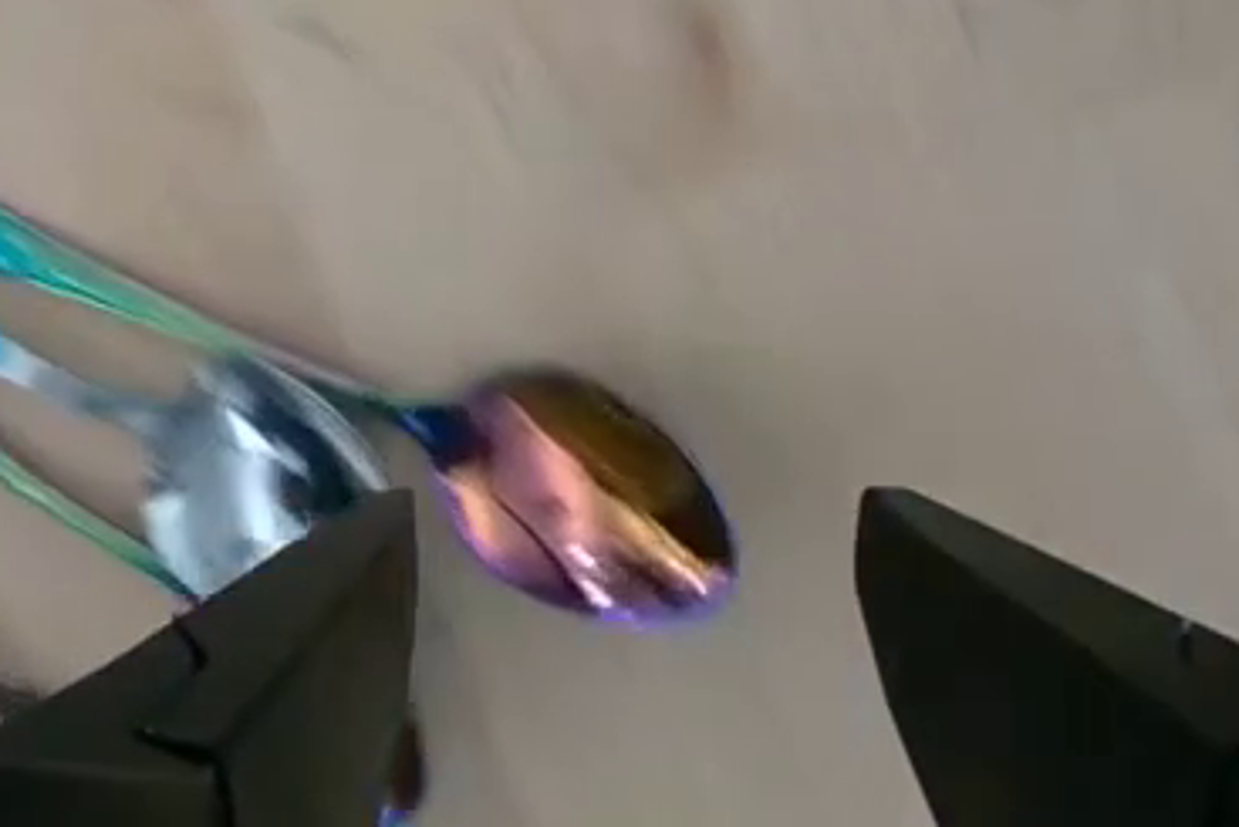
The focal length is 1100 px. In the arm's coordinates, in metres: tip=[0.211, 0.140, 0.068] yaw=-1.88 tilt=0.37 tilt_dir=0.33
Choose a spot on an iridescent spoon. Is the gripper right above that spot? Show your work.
Iridescent spoon: pixel (585, 494)
Going straight down, the gripper lands at: (692, 432)
Gap right in the picture ~ -0.015 m
Gap up in the picture ~ -0.008 m
Picture right, in the arm's axes = (cos(yaw), sin(yaw)) = (cos(-1.88), sin(-1.88)) = (-0.304, -0.953)
Picture up, in the arm's axes = (-sin(yaw), cos(yaw)) = (0.953, -0.304)
Move = gap right * picture right + gap up * picture up = -0.015 * (-0.304, -0.953) + (-0.008) * (0.953, -0.304) = (-0.003, 0.017) m
Goal = tip + move = (0.211, 0.140) + (-0.003, 0.017) = (0.208, 0.157) m
Distance to move = sqrt((-0.003)**2 + 0.017**2) = 0.017 m
Lined up (within 0.02 m)? 0.017 < 0.02, so yes
